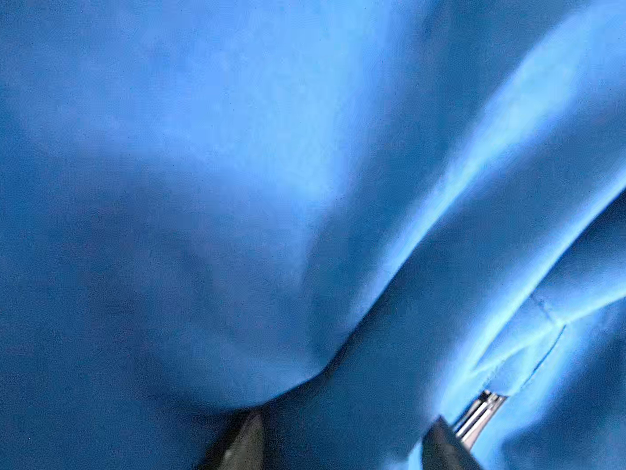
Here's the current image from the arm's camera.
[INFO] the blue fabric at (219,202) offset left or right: 2.7 centimeters left
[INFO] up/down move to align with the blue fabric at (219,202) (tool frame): 6.8 centimeters up
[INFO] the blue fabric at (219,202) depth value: 6.9 centimeters
